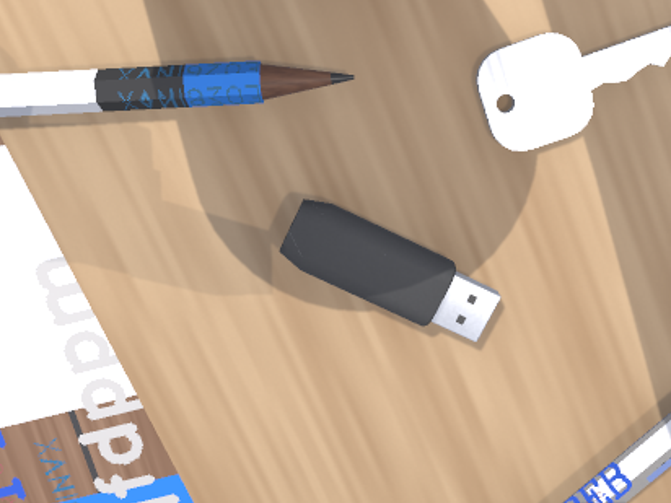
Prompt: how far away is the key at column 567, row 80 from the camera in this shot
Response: 0.171 m

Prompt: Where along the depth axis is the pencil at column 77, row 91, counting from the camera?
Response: 0.169 m

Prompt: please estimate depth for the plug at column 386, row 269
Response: 0.175 m

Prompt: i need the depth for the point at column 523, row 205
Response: 0.181 m

